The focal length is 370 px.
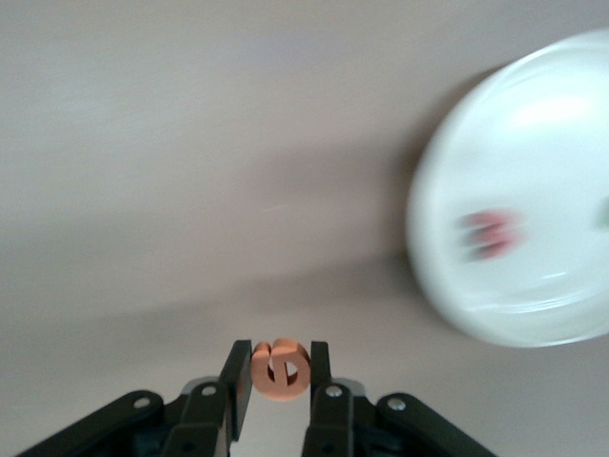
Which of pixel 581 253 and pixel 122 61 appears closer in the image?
pixel 122 61

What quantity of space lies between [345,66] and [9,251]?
0.821 feet

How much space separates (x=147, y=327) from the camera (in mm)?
263

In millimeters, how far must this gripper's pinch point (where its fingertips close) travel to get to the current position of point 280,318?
103

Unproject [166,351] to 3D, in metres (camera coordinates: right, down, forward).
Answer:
(-0.102, 0.089, 0.268)

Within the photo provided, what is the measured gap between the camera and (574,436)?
1.029 feet

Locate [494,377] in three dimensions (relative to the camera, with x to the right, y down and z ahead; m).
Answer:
(0.150, 0.118, 0.293)

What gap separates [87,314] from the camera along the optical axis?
0.844 feet

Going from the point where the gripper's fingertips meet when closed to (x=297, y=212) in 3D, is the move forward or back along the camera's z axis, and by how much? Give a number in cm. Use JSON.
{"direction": "forward", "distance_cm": 8.3}

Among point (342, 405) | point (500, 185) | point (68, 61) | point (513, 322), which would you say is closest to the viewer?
point (342, 405)

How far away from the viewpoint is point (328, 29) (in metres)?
0.22

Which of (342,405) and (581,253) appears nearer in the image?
(342,405)

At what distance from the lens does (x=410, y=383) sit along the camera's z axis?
289 mm

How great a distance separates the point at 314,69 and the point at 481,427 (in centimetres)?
31.1

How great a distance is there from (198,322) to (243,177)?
110 mm

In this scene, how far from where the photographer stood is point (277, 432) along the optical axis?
294 mm

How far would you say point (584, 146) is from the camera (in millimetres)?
242

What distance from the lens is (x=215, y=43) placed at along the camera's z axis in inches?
8.56

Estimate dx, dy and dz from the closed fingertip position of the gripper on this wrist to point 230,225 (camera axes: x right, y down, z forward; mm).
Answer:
(-40, -63, 83)

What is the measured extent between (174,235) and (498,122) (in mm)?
223

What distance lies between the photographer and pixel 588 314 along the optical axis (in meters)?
0.27

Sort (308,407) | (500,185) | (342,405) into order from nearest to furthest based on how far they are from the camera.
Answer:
(342,405) < (500,185) < (308,407)

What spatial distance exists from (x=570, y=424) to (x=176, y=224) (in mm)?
359

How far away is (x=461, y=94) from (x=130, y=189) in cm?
22.1

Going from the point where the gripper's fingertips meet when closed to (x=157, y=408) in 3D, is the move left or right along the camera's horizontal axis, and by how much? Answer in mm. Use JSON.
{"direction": "left", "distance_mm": 34}

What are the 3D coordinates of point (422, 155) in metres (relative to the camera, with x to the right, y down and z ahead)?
(0.076, -0.049, 0.242)

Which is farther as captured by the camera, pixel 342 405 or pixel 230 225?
pixel 230 225
